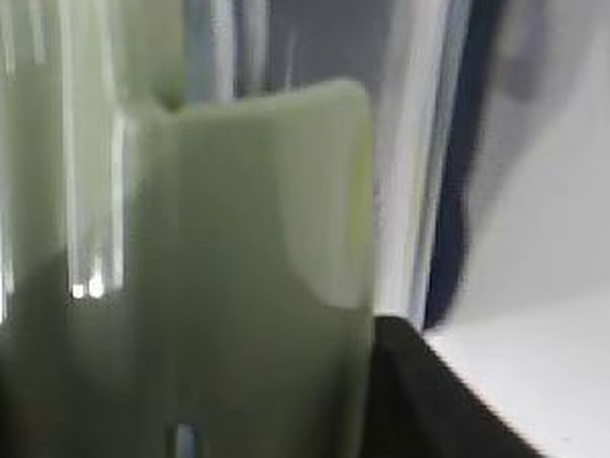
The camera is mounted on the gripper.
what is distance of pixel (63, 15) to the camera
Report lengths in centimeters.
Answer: Somewhere near 8.8 centimeters.
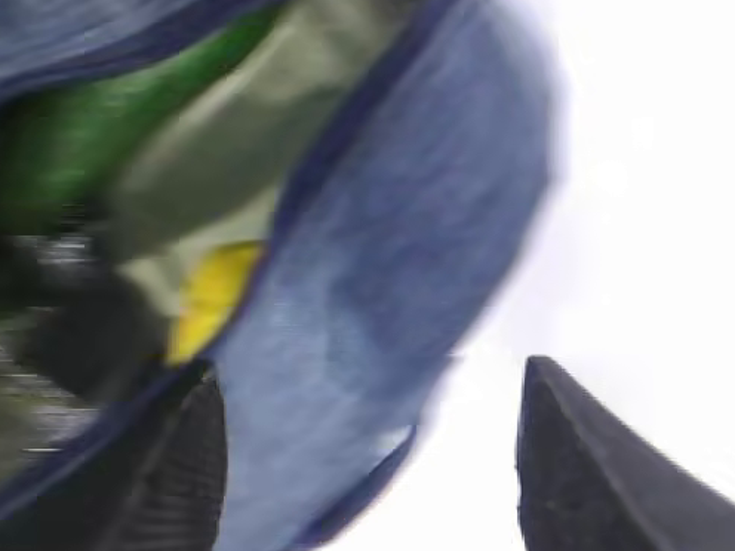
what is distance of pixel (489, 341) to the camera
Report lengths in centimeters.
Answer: Somewhere near 31.8 centimeters.
